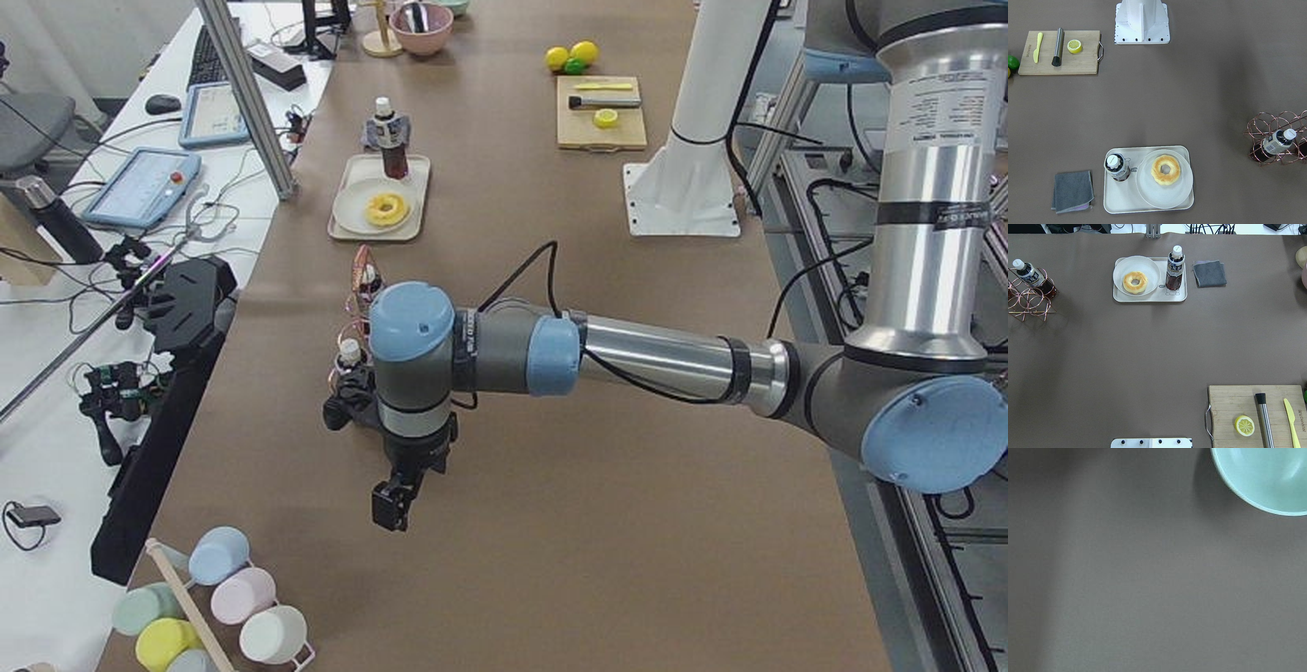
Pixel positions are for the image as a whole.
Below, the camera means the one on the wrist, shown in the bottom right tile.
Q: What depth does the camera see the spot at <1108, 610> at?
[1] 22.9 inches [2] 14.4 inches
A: [2] 14.4 inches
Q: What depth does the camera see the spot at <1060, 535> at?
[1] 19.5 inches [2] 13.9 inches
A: [2] 13.9 inches
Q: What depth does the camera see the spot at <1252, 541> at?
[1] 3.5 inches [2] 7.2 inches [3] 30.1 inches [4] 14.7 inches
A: [4] 14.7 inches
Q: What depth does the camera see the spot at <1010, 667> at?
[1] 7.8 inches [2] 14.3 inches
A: [2] 14.3 inches
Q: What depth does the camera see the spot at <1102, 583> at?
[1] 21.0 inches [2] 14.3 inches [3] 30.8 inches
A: [2] 14.3 inches
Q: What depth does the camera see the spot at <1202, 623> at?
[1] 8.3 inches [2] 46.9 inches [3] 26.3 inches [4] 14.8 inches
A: [4] 14.8 inches
